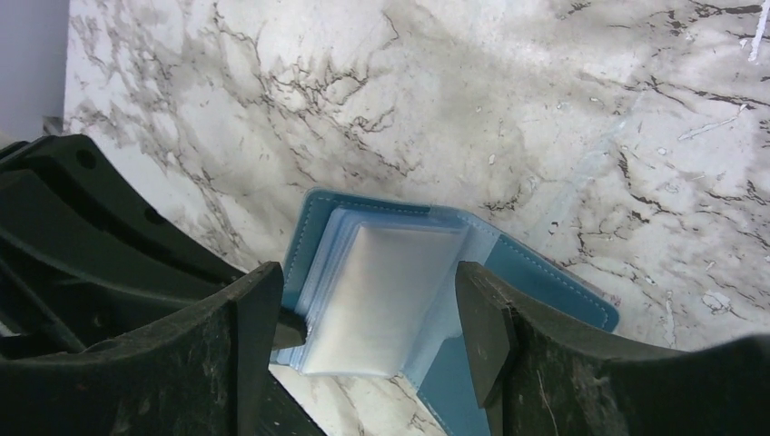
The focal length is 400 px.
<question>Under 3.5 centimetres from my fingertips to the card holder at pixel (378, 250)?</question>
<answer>yes</answer>
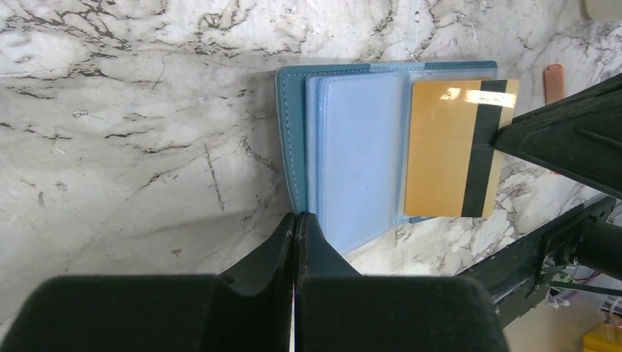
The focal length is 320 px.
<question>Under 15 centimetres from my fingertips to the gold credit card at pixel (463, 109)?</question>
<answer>yes</answer>
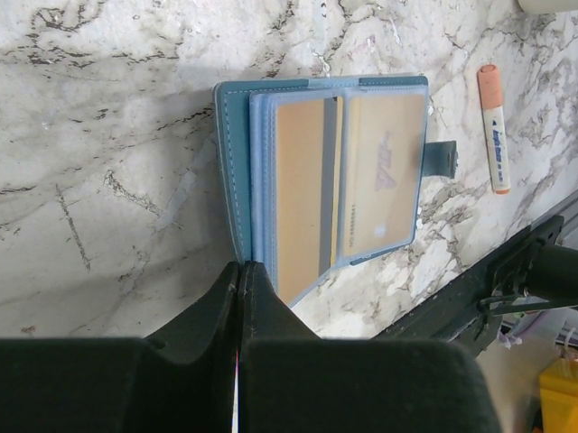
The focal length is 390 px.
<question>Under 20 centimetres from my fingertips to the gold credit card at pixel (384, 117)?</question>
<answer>yes</answer>
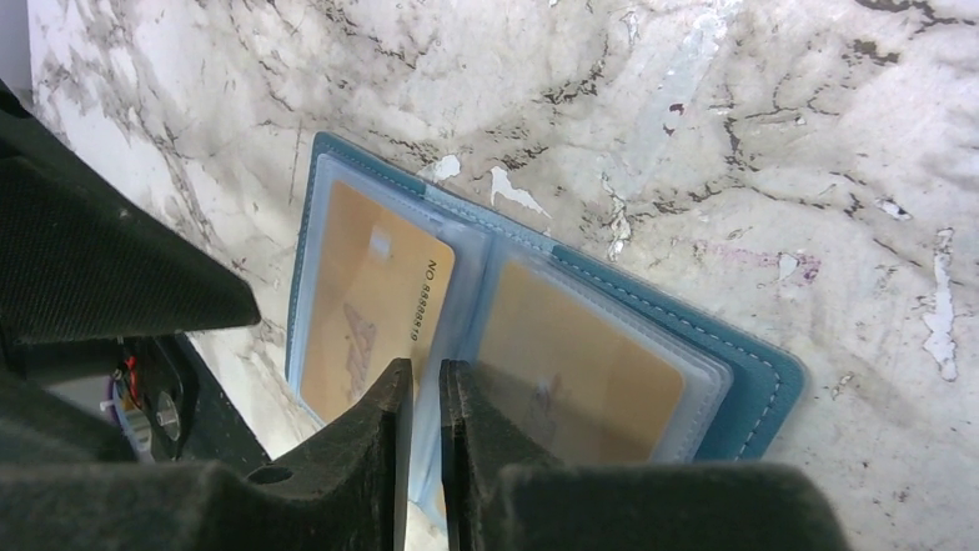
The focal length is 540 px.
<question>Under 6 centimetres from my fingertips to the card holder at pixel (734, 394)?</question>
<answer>no</answer>
